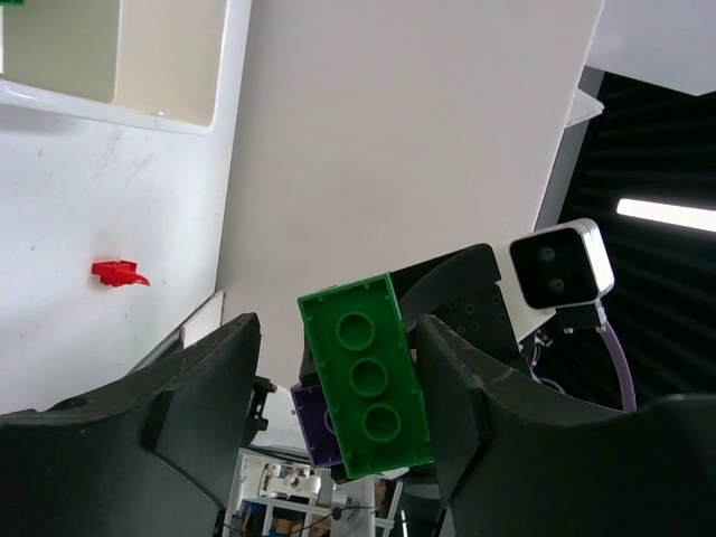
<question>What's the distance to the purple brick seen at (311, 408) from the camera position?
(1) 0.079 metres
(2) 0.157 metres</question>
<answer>2</answer>
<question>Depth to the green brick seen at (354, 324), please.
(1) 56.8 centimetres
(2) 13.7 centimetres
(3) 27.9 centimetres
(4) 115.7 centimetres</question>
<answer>2</answer>
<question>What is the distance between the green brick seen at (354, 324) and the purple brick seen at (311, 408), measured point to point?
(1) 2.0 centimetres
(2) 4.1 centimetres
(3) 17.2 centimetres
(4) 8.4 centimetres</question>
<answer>2</answer>
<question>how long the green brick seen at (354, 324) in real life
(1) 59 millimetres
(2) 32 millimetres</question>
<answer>1</answer>
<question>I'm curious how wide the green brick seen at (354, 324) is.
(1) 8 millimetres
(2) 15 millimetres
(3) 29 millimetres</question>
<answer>3</answer>
